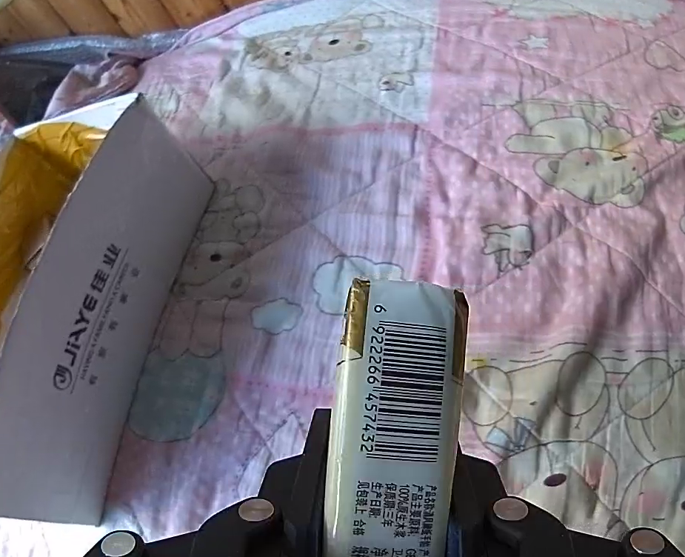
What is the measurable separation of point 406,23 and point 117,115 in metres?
0.30

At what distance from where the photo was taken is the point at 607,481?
198 millimetres

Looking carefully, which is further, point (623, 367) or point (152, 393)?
point (152, 393)

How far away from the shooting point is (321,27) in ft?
1.54

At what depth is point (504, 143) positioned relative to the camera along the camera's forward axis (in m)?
0.32

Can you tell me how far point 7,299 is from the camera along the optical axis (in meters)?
0.40

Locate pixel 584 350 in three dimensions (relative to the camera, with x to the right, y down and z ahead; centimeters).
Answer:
(13.8, 4.0, 23.3)

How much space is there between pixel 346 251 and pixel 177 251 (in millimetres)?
143

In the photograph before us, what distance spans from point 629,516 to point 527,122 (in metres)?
0.29

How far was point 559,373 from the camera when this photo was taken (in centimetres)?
23.1

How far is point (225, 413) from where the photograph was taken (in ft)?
0.96

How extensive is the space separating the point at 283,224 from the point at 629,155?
0.27 m

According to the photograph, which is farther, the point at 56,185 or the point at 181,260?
the point at 56,185

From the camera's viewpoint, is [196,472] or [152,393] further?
[152,393]

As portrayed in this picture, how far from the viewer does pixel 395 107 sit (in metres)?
0.37

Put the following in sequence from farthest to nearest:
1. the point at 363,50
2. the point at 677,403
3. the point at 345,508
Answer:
1. the point at 363,50
2. the point at 677,403
3. the point at 345,508

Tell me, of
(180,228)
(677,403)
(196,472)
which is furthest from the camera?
(180,228)

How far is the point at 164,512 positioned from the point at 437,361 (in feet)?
0.92

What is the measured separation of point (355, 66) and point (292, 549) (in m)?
0.43

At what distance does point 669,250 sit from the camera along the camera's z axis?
242 millimetres

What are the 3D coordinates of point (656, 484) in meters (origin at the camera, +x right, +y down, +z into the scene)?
(0.169, 0.111, 0.186)

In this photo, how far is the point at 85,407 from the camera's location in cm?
27.7

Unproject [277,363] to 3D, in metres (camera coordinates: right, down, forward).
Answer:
(-0.043, 0.056, 0.297)
